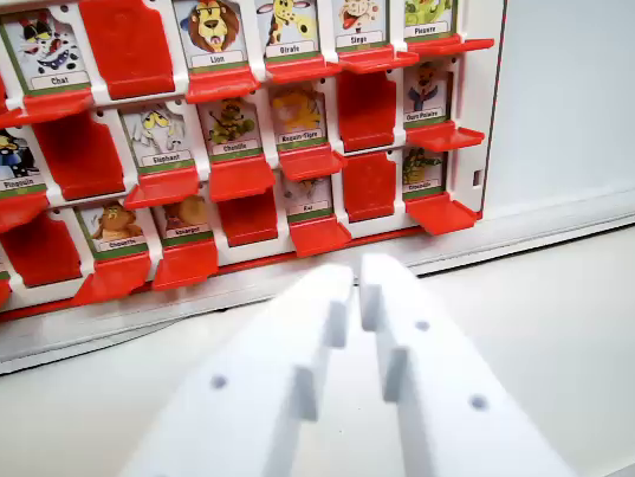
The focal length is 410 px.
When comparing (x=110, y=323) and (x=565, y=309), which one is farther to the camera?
(x=565, y=309)

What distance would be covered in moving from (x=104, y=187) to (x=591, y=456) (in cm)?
28.0

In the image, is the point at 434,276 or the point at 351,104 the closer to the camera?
the point at 351,104

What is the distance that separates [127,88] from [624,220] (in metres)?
0.289

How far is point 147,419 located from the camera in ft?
0.674

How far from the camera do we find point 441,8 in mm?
182

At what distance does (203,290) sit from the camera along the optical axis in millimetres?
216

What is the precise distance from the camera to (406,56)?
171 millimetres

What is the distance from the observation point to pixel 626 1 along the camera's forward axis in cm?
21.8

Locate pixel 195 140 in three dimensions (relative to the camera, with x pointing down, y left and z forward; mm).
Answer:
(-44, 54, 181)

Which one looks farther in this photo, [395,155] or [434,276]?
[434,276]

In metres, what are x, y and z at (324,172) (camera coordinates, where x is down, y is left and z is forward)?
(-0.028, -0.003, 0.174)

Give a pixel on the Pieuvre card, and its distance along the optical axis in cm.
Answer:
[429,5], 18.0 cm

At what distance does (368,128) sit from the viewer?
193 millimetres

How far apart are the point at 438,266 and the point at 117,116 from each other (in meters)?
0.183

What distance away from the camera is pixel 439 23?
18.5 centimetres

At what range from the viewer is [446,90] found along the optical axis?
20.2 centimetres

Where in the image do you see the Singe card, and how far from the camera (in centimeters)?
(358, 11), 17.4 centimeters

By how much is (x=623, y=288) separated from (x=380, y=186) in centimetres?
16.8
